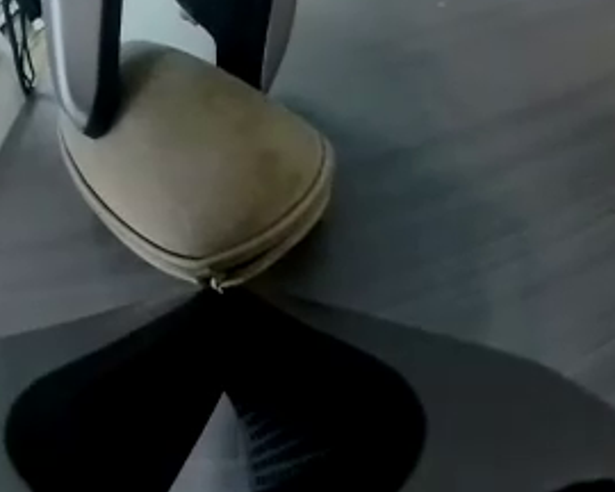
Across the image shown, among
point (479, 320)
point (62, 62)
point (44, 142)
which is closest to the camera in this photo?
point (62, 62)

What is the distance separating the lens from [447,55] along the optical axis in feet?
0.588

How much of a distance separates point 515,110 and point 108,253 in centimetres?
21.6

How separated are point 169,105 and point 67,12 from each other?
0.156 feet

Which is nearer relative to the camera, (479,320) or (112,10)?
(112,10)

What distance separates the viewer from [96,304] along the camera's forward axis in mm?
152

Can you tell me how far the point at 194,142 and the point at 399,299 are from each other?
0.092m

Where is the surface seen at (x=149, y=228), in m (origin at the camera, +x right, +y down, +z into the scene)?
(-0.051, -0.004, 0.106)

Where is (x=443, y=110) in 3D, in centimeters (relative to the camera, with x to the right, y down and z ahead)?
(7.1, -6.4, 16.4)

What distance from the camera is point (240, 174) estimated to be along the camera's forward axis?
0.107m

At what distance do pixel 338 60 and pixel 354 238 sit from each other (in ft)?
0.391

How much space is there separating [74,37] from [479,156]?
16.9 cm

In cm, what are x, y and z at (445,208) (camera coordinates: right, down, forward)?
(5.7, -1.3, 14.4)

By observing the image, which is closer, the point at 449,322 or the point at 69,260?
the point at 449,322

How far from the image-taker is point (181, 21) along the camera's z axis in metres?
0.263

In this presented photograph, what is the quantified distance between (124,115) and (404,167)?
12.1 centimetres

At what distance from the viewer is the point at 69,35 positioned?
2.90 inches

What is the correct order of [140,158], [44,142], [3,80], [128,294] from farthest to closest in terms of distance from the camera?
[3,80] > [44,142] > [128,294] > [140,158]

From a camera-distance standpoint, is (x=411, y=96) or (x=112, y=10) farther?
(x=411, y=96)

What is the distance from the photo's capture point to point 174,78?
111 mm

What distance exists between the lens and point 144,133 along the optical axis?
105 mm

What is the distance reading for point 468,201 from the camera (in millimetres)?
143

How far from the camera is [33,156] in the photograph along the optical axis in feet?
0.674
